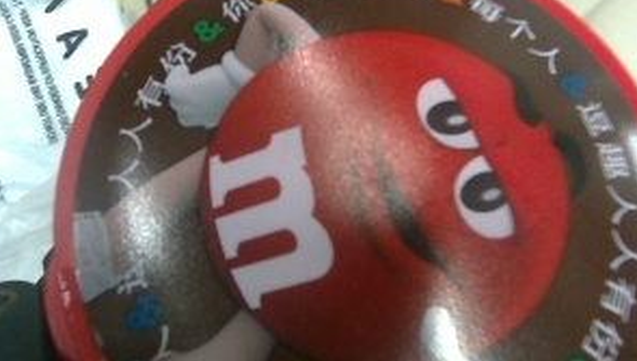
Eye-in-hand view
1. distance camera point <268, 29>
around 0.070 metres
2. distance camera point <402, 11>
around 0.073 metres
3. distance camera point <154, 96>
around 0.066 metres
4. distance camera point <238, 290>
around 0.061 metres
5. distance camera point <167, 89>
around 0.066 metres
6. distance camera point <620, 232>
around 0.067 metres
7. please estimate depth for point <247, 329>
around 0.060 metres
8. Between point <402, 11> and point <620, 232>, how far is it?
around 0.044 metres
